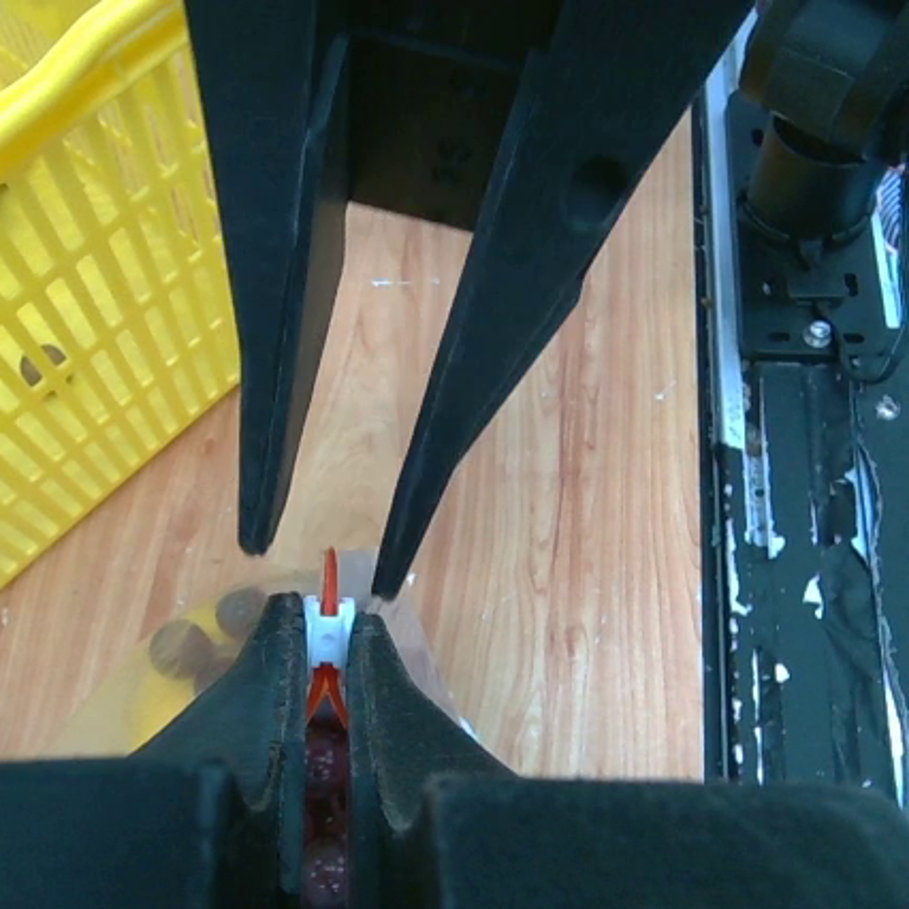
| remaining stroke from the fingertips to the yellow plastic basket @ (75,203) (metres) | 0.198 |
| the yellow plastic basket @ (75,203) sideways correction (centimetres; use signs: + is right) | -9.8 |
